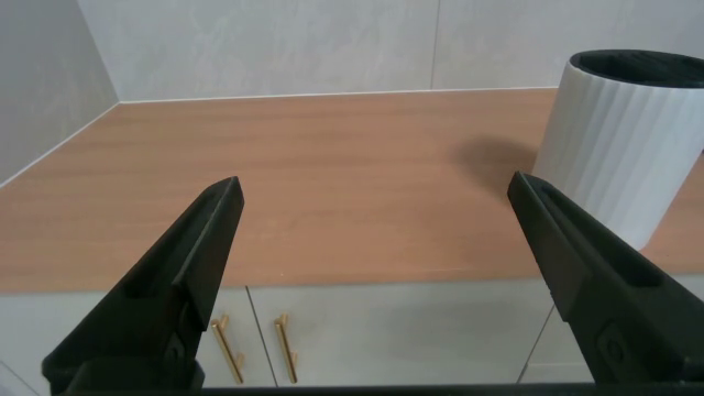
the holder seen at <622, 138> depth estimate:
0.337 metres
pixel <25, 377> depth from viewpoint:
0.526 metres
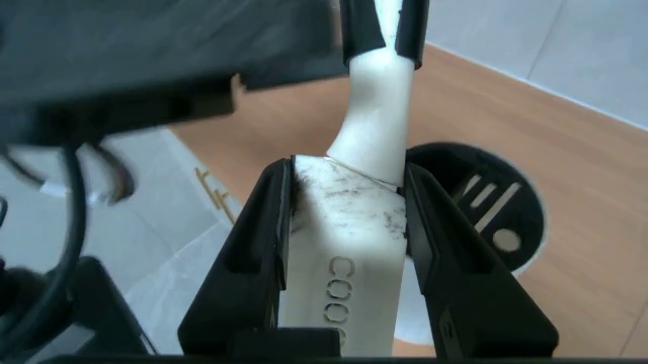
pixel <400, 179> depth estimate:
0.131 metres
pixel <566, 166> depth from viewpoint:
0.548 metres
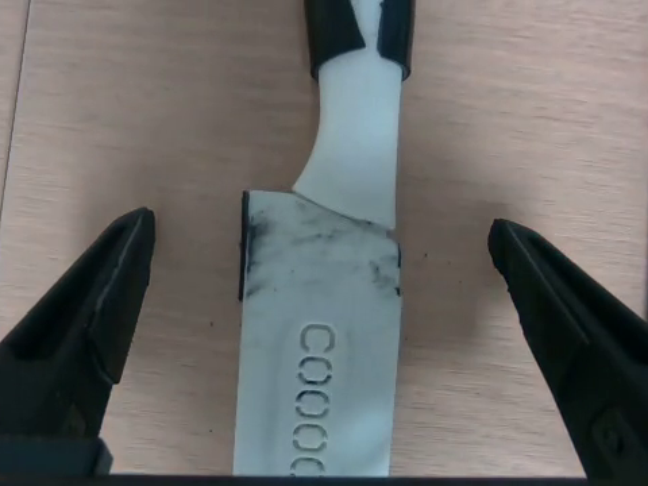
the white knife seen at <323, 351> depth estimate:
0.120 metres
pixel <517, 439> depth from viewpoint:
0.145 metres
